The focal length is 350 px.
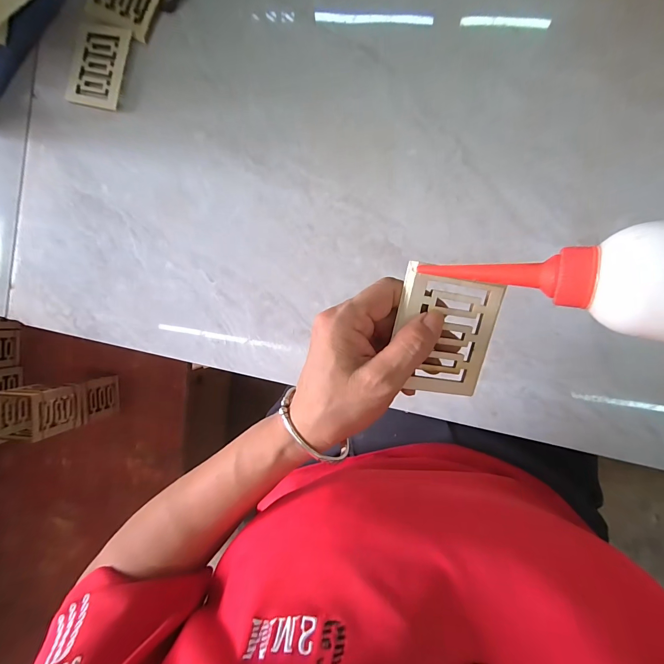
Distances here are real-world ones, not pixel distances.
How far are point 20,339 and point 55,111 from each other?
0.47 metres

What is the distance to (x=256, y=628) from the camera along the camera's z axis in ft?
0.57

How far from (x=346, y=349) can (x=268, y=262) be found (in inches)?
7.69

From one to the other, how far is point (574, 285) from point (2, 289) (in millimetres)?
541

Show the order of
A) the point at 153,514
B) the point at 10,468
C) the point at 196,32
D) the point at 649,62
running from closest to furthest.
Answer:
the point at 153,514, the point at 649,62, the point at 196,32, the point at 10,468

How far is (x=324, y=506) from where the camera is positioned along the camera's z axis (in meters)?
0.22

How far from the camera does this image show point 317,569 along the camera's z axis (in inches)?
7.43

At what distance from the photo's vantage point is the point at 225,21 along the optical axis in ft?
1.14

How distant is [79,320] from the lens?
0.39 m

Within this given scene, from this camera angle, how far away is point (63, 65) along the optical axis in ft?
1.20

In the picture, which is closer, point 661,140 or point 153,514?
point 153,514

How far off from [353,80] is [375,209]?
125mm

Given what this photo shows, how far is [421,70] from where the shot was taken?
325mm

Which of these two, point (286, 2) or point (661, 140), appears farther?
point (286, 2)

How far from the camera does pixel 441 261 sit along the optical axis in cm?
33.7

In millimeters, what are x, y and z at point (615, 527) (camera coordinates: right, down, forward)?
(815, 562, 999)

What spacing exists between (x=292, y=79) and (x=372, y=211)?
0.500ft

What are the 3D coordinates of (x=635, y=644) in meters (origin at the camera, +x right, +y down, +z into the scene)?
(0.139, 0.144, 0.160)

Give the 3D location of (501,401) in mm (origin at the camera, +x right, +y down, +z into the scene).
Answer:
(164, 67, 336)

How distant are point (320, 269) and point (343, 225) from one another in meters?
0.05

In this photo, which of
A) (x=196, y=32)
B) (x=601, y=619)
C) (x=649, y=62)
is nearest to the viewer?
(x=601, y=619)

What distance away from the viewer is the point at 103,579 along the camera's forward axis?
22.7cm

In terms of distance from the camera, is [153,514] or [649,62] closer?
[153,514]
